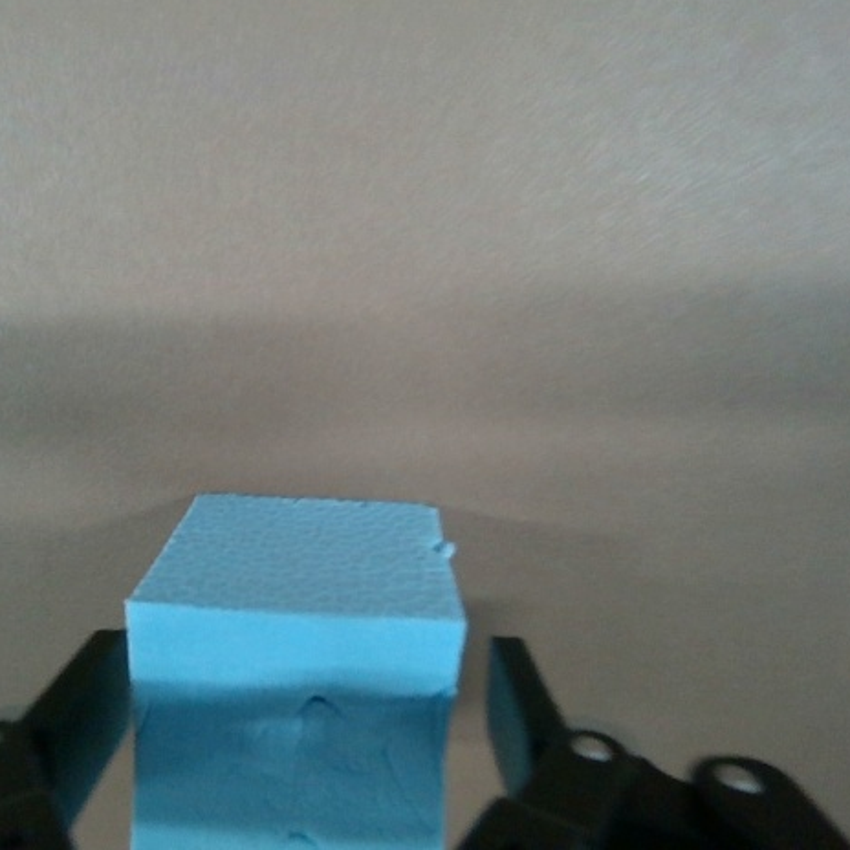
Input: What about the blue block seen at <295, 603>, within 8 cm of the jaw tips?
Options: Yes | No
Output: Yes
